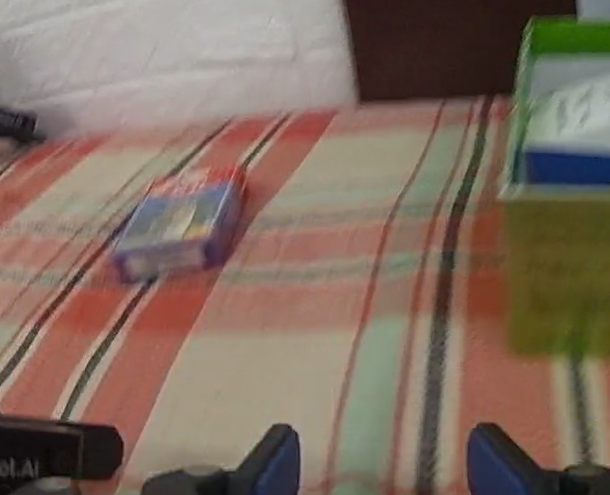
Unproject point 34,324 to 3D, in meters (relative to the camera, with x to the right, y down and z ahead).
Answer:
(-0.140, 0.037, 0.326)

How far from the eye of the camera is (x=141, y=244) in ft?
1.118

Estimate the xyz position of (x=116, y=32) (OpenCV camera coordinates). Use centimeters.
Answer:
(-17.0, -19.0, 56.1)

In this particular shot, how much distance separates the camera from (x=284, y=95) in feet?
1.808

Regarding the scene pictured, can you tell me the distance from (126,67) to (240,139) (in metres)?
0.164

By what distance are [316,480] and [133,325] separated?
138 millimetres

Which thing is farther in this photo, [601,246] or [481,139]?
[481,139]

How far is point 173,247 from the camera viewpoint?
1.106 feet

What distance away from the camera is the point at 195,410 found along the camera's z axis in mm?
249

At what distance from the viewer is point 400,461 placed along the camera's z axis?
0.670ft

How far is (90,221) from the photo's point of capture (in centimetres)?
41.9

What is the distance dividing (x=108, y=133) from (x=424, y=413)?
0.444m

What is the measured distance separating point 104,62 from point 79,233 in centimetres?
23.8

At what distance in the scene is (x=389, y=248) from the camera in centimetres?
31.3

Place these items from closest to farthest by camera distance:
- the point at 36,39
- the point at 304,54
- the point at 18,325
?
the point at 18,325 < the point at 304,54 < the point at 36,39

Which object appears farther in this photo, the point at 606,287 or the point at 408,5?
the point at 408,5

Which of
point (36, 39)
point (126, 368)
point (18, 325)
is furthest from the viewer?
point (36, 39)

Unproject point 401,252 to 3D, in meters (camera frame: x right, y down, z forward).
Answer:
(0.044, 0.002, 0.308)

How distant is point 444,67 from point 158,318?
295mm

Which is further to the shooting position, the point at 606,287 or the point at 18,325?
the point at 18,325

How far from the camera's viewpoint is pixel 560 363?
225 mm

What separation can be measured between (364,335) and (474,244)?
7.4cm

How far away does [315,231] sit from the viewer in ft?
1.128
